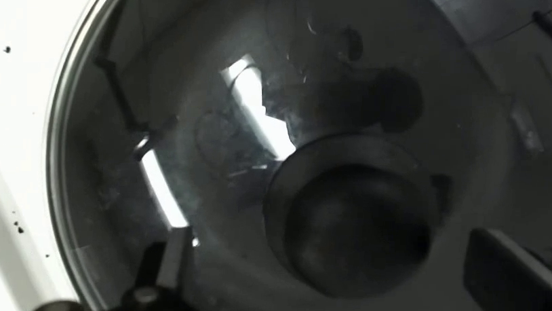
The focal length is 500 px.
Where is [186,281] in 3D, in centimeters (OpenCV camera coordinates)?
(-2.3, 3.3, 12.6)

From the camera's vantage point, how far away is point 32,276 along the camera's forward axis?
1.159 ft

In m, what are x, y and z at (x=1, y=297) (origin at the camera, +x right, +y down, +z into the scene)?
(-0.197, 0.102, 0.337)

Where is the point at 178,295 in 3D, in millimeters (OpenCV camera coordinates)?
(-23, 33, 116)

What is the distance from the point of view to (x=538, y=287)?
0.13 meters

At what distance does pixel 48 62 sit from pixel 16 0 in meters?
0.04

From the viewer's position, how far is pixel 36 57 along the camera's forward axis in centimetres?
31.9

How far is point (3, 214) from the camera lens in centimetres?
34.4

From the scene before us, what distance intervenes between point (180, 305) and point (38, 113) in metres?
0.27

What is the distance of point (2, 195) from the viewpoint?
342 mm

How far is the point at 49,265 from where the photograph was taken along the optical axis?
0.35m

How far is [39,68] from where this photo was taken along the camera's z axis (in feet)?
1.05

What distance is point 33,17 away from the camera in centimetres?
31.3

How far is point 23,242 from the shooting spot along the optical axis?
0.35 m
